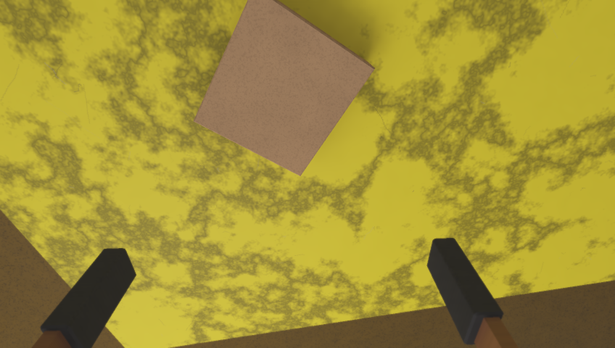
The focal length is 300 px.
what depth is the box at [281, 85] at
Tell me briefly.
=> Approximately 18.5 centimeters.
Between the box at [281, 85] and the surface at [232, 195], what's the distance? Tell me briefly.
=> 10.9 centimeters or so.
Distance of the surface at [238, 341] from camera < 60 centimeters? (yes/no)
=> No.
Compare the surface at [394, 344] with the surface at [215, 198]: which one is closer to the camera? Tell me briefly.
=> The surface at [215, 198].
